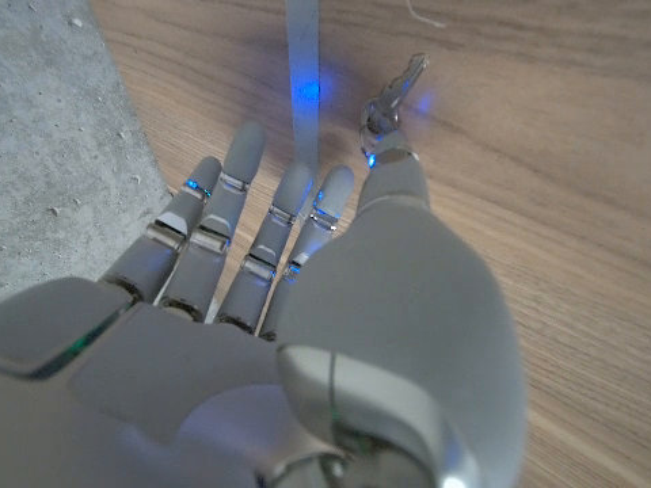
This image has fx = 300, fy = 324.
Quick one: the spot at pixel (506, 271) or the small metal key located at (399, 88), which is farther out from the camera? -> the spot at pixel (506, 271)
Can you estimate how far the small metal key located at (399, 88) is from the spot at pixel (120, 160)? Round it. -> 12 inches
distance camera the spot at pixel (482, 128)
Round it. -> 5 inches
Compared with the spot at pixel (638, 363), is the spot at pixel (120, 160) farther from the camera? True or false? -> true
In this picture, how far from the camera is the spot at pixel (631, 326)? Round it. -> 6 inches
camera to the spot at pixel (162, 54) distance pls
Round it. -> 8 inches
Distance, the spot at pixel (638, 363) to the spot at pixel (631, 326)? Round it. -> 1 inch
